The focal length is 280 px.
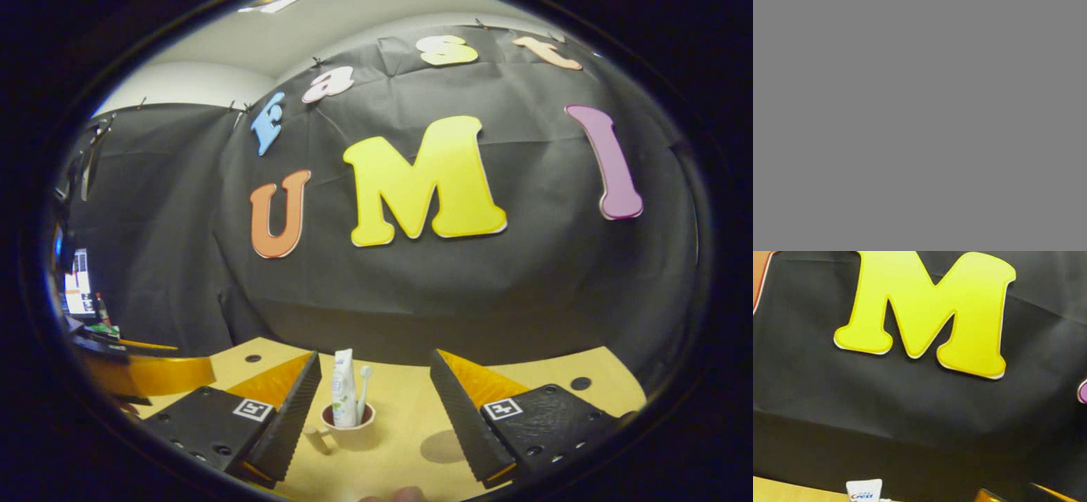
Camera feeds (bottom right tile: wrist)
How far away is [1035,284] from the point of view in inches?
21.73

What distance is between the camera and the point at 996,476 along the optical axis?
0.579m

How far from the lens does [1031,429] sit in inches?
22.84

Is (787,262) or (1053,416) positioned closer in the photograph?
(787,262)

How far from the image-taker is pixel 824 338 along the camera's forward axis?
1.551 feet

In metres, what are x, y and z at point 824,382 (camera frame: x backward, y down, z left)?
(-0.472, 0.009, 0.171)

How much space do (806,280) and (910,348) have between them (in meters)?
0.243

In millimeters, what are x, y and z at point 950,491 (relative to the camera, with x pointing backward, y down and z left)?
(-563, 281, -82)

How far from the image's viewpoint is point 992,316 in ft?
1.739

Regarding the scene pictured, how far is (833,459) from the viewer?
0.487 meters

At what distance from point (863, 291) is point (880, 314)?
0.058 m

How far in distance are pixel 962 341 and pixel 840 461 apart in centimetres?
35.7

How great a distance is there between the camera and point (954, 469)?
550 mm

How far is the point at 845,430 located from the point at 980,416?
0.896 feet

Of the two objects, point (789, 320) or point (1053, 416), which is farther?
point (1053, 416)

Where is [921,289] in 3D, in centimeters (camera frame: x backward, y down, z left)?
(-50.2, -18.6, -1.3)

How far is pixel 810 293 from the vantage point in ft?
1.530

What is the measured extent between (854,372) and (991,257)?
1.340 ft

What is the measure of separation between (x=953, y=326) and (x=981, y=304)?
0.085 metres

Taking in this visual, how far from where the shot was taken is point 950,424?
52.7cm
